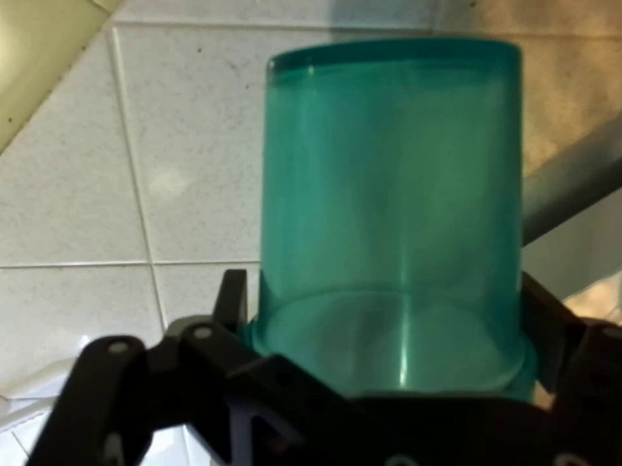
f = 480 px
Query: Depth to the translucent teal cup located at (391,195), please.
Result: I'd estimate 0.125m.
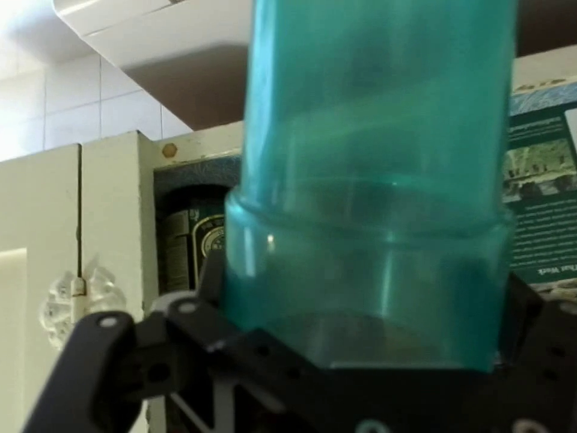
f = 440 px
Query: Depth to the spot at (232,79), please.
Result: I'd estimate 0.389m.
